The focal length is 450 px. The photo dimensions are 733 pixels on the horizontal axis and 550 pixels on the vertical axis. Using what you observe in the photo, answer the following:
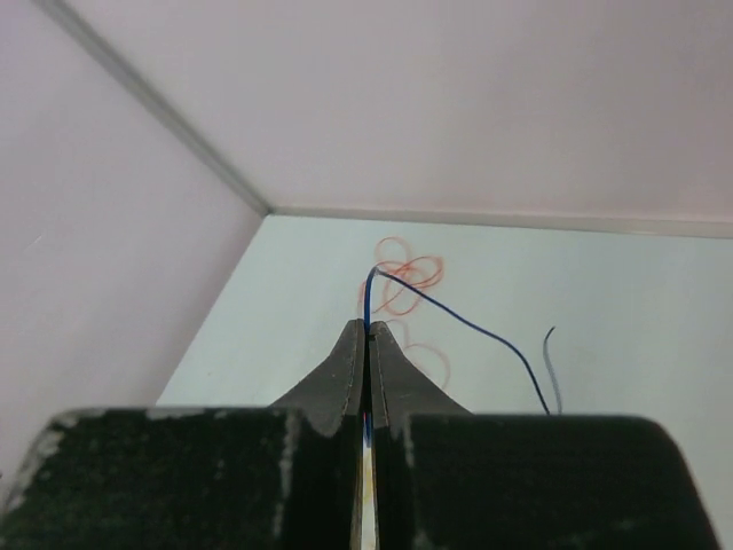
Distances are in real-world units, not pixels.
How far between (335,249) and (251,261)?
0.23m

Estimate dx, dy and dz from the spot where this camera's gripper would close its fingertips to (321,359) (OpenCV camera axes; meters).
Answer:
(-0.082, 0.118, 0.594)

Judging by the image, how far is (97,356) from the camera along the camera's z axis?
834 mm

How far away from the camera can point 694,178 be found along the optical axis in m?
0.51

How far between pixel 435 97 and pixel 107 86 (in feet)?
2.00

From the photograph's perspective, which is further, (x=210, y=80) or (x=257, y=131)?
(x=257, y=131)

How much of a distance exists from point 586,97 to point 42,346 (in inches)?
35.50

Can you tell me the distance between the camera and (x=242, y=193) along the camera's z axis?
1.03 metres

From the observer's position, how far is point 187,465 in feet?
0.10

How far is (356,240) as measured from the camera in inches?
33.70

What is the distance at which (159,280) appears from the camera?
911mm

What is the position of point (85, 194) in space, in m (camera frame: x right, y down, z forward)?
(-0.507, -0.148, 0.786)

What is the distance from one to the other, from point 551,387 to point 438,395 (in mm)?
515

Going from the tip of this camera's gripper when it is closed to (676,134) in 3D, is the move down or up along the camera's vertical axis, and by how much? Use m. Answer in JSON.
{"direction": "up", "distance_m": 0.169}

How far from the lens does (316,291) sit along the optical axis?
83.5 cm

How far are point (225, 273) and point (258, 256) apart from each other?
104 mm

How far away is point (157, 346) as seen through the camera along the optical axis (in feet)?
3.03

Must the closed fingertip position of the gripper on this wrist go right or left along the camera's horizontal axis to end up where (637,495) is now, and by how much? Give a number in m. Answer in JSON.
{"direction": "right", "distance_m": 0.019}

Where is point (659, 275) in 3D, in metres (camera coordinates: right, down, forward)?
(0.358, -0.003, 0.552)

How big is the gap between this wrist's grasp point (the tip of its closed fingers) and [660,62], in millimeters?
439

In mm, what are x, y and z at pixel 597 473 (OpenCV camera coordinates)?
(16, 14, 31)

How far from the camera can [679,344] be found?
1.642 feet

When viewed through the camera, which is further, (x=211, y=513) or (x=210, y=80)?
(x=210, y=80)

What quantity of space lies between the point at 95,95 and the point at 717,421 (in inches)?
39.85

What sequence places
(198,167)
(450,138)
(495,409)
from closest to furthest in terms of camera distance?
(495,409) → (450,138) → (198,167)

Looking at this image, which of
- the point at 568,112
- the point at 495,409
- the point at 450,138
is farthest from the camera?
the point at 450,138

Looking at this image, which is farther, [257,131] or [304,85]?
[257,131]
